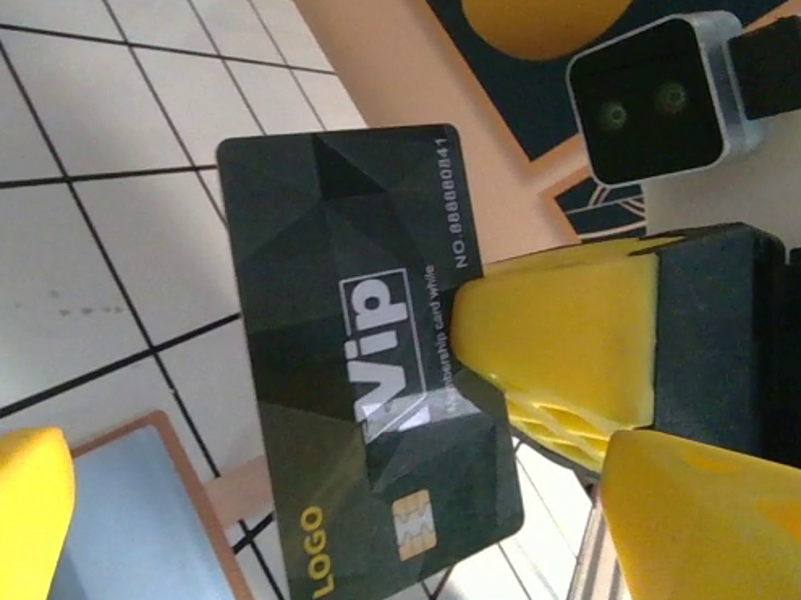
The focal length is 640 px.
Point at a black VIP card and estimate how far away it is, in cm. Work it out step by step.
Location: (355, 249)
Endpoints: (336, 134), (411, 582)
Apparent size = √((411 - 336)² + (582 - 134)²) = 454 px
Actual size ≈ 8.4 cm
Distance from the camera = focal length · actual size / apparent size = 640 · 8.4 / 454 = 11.8 cm
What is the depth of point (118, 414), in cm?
28.4
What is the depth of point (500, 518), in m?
0.128
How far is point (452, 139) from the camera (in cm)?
13.1
